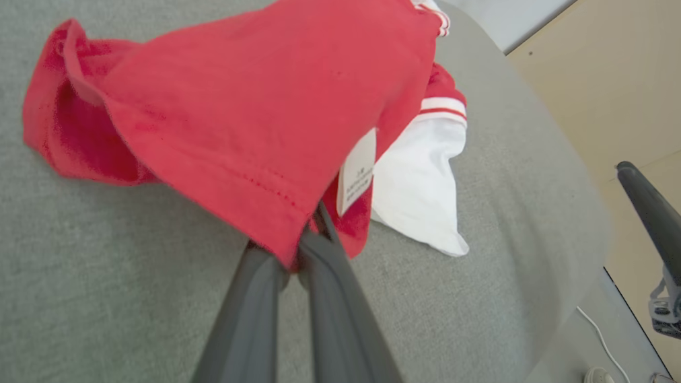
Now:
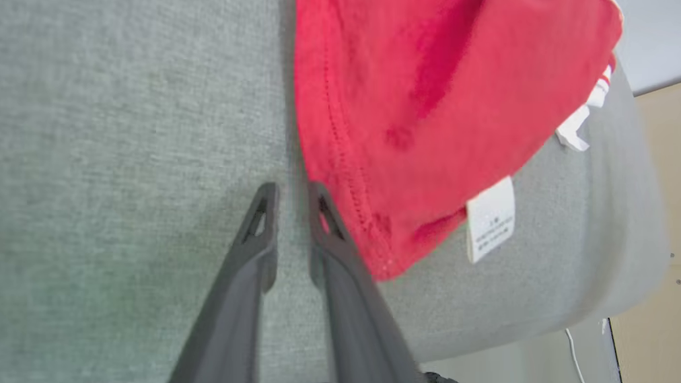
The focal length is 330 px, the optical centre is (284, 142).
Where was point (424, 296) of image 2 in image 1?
out of view
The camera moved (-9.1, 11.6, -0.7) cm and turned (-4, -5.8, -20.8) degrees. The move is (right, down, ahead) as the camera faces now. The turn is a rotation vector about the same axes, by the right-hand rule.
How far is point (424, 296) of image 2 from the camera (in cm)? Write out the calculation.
In image 1: out of view, so can't triangulate
Estimated depth ≈ 15.3 cm
